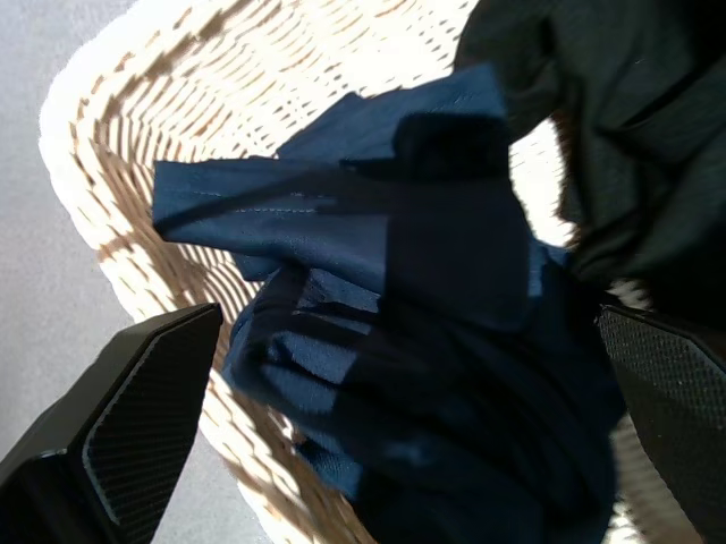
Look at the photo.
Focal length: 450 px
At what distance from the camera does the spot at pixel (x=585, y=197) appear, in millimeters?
About 177 millimeters.
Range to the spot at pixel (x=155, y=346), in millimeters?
About 84 millimeters.
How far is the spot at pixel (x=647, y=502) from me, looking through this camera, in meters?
About 0.184 meters.
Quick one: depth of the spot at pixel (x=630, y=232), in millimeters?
About 169 millimeters.
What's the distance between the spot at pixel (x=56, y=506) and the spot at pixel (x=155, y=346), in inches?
About 1.2 inches.
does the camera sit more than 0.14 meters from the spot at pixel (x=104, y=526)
No.
